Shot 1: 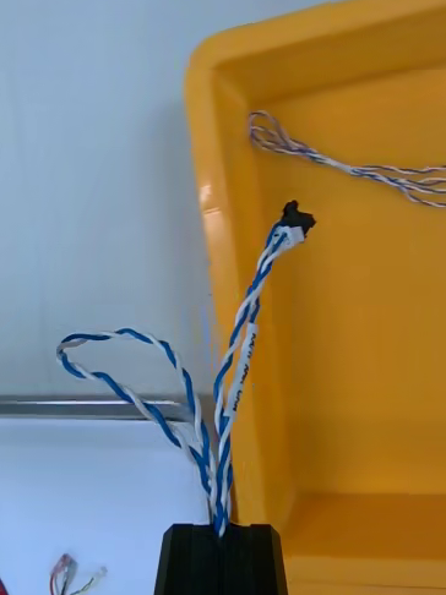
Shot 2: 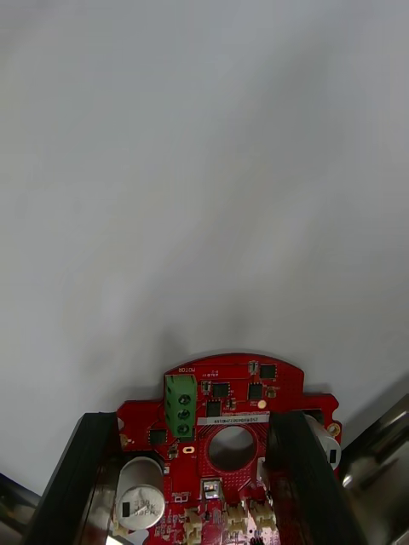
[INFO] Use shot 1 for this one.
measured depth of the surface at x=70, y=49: 35.5 centimeters
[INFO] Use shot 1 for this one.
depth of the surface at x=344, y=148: 30.4 centimeters
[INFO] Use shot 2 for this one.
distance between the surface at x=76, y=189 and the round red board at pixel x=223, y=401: 9.1 centimeters
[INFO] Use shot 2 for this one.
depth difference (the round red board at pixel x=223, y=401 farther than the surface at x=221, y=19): 2.5 centimeters
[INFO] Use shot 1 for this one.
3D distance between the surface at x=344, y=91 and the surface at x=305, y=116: 2.8 centimeters
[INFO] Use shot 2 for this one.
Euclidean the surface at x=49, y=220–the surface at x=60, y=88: 3.9 centimeters
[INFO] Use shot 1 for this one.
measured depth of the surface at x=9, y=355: 39.2 centimeters
